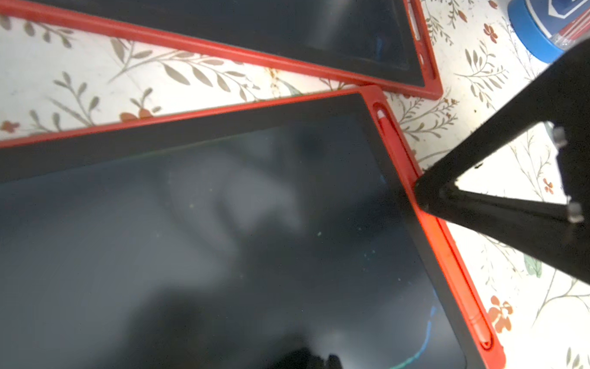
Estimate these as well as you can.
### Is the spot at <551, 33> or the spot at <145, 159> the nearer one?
the spot at <145, 159>

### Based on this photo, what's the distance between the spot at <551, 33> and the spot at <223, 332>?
316mm

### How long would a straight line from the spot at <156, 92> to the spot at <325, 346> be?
107mm

